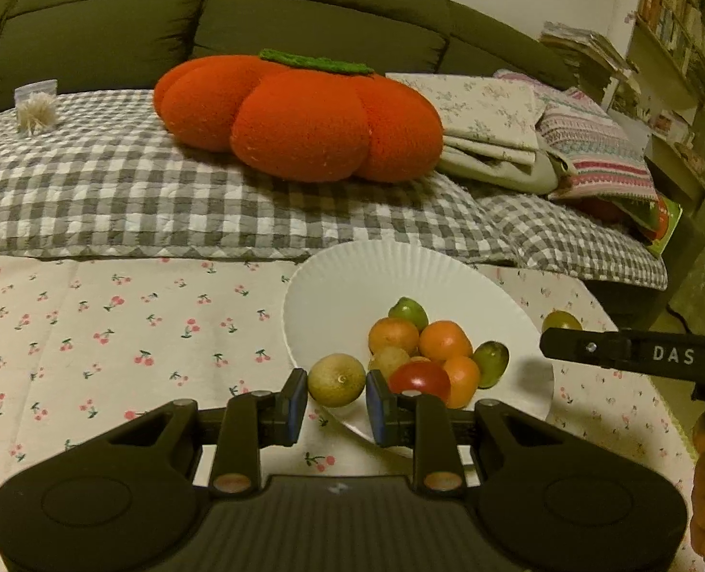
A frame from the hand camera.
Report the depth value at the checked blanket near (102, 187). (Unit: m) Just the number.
0.267
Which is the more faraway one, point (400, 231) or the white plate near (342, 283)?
point (400, 231)
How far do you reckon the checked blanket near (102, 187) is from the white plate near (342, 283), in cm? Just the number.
24.4
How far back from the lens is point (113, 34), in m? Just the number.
0.505
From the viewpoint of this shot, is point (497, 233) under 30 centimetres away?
no
